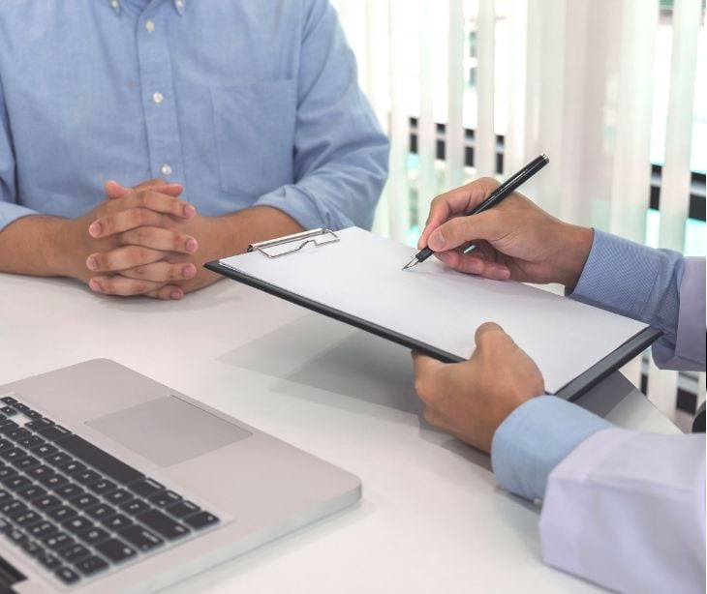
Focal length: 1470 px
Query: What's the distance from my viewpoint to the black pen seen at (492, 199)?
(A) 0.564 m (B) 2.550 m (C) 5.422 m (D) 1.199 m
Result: D
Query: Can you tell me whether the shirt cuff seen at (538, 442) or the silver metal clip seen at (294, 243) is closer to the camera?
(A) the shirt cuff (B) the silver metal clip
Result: A
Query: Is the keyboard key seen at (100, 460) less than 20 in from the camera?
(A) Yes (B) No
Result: B
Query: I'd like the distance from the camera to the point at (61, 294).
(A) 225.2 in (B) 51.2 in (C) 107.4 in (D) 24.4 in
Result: B
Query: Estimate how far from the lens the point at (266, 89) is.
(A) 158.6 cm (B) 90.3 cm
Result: A
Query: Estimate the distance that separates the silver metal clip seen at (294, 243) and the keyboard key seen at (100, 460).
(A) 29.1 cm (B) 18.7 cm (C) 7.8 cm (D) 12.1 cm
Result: A
